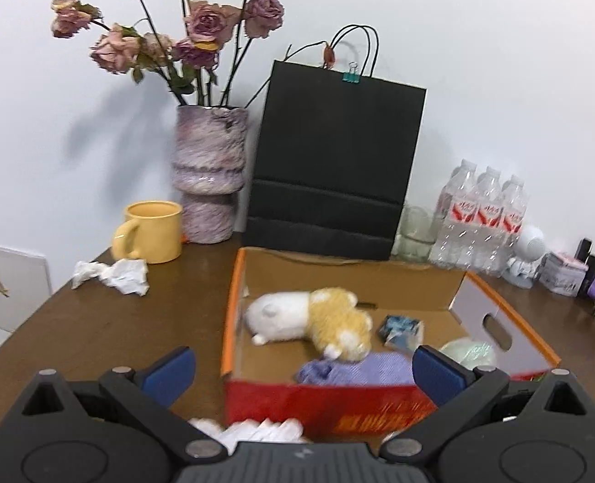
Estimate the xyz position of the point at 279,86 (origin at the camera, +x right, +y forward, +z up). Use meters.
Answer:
(-0.030, 0.513, 0.252)

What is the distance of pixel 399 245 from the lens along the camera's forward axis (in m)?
0.673

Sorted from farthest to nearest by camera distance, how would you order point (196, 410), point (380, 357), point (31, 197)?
point (31, 197)
point (380, 357)
point (196, 410)

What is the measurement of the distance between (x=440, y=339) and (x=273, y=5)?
529mm

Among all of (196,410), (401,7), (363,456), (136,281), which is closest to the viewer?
(363,456)

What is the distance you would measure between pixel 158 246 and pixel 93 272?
11.4 cm

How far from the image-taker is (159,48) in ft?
1.543

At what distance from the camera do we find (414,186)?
672 millimetres

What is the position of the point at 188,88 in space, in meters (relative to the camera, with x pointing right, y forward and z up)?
(-0.180, 0.505, 0.254)

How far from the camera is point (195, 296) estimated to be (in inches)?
17.37

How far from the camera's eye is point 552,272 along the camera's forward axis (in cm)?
65.9

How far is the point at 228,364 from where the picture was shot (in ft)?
0.746

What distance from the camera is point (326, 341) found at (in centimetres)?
31.5

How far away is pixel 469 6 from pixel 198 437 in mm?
804

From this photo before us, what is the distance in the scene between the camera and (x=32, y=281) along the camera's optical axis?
2.549 feet

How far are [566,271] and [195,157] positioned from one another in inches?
33.11

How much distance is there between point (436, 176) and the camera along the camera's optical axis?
0.662 metres

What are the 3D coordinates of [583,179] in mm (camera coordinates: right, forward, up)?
(718, 626, 172)

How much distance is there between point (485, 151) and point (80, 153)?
90.3cm

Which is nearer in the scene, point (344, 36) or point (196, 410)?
point (196, 410)

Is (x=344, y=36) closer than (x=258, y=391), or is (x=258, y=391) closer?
(x=258, y=391)

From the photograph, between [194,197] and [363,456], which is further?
[194,197]

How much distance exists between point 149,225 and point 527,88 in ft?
2.618
